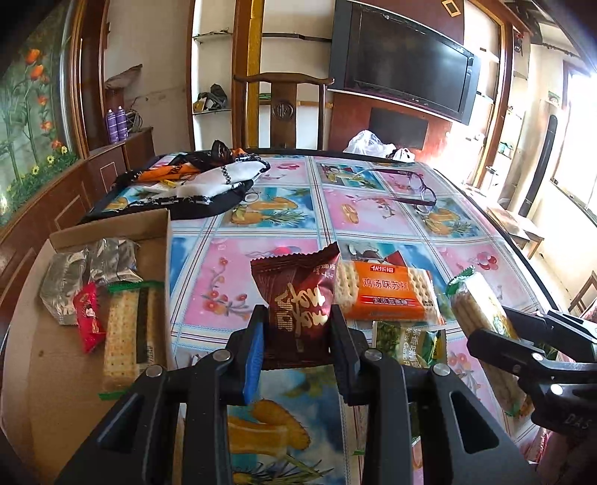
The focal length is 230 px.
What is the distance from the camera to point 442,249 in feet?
0.920

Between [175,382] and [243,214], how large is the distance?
10.51 inches

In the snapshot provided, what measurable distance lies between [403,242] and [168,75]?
1.687m

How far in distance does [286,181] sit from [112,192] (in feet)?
1.215

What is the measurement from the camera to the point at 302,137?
4.712ft

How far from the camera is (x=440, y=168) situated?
166.1 cm

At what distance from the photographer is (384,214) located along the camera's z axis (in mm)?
337

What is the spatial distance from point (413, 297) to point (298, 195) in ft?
0.799

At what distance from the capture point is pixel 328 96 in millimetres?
1257

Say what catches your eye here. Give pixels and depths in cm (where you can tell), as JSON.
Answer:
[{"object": "orange cracker pack", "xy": [388, 295], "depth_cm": 18.7}, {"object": "dark red snack pouch", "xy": [299, 295], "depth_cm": 10.9}, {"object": "cardboard box", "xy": [164, 239]}, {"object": "small red sweet", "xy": [88, 317]}]

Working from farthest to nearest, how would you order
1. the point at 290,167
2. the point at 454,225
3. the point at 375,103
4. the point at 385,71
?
1. the point at 375,103
2. the point at 385,71
3. the point at 290,167
4. the point at 454,225

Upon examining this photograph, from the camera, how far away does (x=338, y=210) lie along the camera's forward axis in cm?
33.1

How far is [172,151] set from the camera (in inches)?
53.29

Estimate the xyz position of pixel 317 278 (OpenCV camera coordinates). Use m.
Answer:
(0.010, 0.014, 0.112)

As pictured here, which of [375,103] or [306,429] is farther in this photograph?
[375,103]

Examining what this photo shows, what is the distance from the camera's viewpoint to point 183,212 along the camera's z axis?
0.953 feet

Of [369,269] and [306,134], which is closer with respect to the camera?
[369,269]

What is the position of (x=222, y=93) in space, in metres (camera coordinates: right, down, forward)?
(-0.461, -0.977, 1.122)
